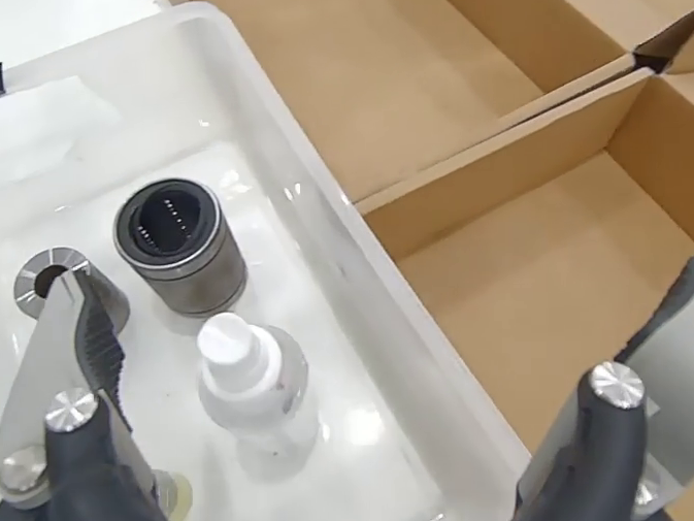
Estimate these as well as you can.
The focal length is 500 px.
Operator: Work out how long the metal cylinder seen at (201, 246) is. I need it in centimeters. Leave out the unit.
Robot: 7.7
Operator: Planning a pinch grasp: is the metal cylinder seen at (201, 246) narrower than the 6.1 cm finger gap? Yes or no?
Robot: yes
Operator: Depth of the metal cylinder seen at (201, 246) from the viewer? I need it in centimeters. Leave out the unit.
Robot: 23.1
